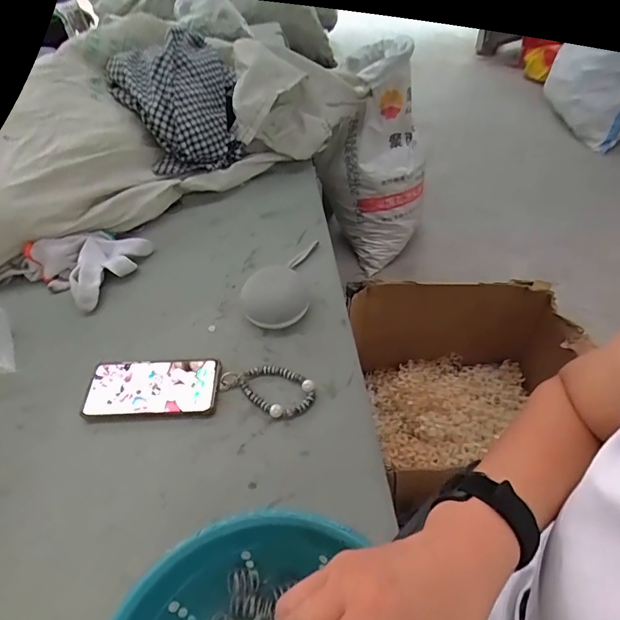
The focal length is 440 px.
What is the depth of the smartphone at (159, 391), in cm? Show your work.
Edges: (86, 391), (218, 388)
Physical span parallel to the image plane ≈ 17.0 cm
Span in the image = √((218 - 86)² + (391 - 388)²) = 132 px
Depth = focal length · physical span / span in the image = 440 · 17.0 / 132 = 56.7 cm
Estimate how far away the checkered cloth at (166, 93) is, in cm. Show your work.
Edges: (152, 47), (221, 169)
Physical span parallel to the image plane ≈ 26.7 cm
Span in the image = √((221 - 152)² + (169 - 47)²) = 140 px
Depth = focal length · physical span / span in the image = 440 · 26.7 / 140 = 83.9 cm
